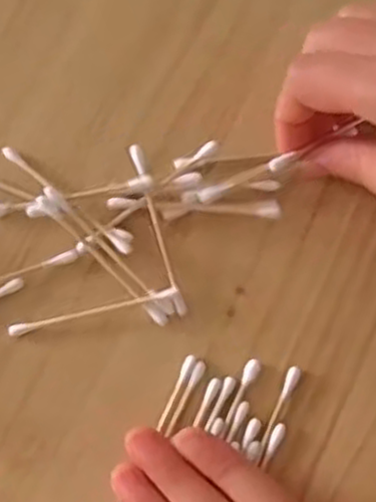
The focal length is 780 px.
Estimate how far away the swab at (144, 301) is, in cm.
30.9
